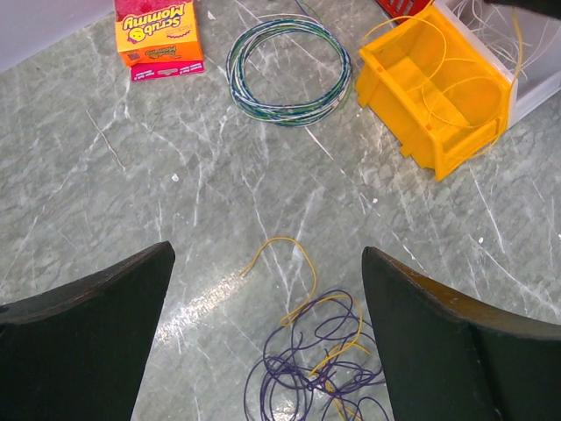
Question: From the camera's view, to reach the sponge box at pixel column 162, row 35, which way must the yellow bin at pixel column 443, row 100 travel horizontally?
Answer: left

Question: To place the sponge box at pixel column 162, row 35 at the yellow bin at pixel column 443, row 100, would a person move it down or up in the picture?
Answer: down

